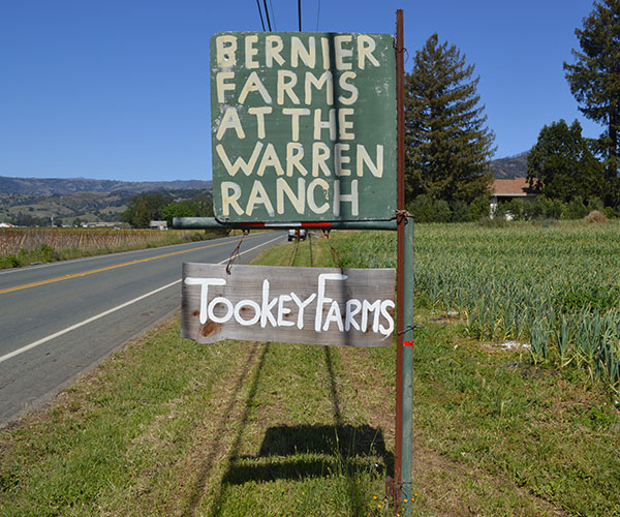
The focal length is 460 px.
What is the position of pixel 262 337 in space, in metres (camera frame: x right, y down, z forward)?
(-0.25, 0.42, 2.46)

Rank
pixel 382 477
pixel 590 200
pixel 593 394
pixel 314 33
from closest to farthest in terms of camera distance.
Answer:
pixel 314 33
pixel 382 477
pixel 593 394
pixel 590 200

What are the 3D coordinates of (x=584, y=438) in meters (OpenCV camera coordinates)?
(2.13, 1.40, 3.56)

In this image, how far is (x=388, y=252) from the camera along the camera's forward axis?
1502 cm

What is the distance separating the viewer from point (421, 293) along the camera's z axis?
8961 millimetres

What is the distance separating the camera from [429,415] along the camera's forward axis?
4031 millimetres

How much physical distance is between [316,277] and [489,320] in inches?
170

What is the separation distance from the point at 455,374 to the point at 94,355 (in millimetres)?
4612

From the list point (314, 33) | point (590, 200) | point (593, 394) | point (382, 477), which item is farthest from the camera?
point (590, 200)

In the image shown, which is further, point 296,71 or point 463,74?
point 463,74

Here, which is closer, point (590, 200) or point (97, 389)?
point (97, 389)

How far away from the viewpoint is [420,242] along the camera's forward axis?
21.5 meters

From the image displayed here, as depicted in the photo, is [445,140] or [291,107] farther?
[445,140]

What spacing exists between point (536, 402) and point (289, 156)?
11.1 ft

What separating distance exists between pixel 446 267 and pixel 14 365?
7.79 metres

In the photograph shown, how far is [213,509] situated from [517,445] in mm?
2290

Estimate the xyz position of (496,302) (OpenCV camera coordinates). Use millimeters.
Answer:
(2572, 606, 6328)

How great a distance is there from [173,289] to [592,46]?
62.4 m

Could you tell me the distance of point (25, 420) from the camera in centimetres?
409

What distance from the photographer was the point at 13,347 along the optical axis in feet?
21.2

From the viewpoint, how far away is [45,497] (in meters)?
2.88

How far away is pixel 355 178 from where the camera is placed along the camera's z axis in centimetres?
232

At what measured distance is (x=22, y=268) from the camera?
18.1m
